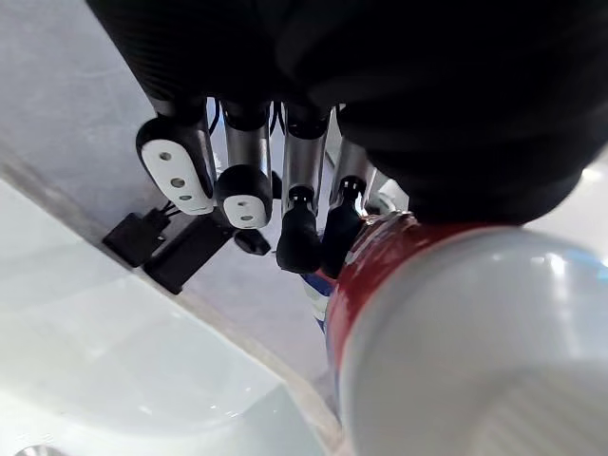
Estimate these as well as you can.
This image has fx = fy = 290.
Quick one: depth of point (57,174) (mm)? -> 302mm
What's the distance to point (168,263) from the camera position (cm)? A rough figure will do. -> 31cm
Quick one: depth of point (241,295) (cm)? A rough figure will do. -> 45cm
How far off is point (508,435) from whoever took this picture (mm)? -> 57mm
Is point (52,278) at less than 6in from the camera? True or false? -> false
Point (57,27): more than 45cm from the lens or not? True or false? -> false
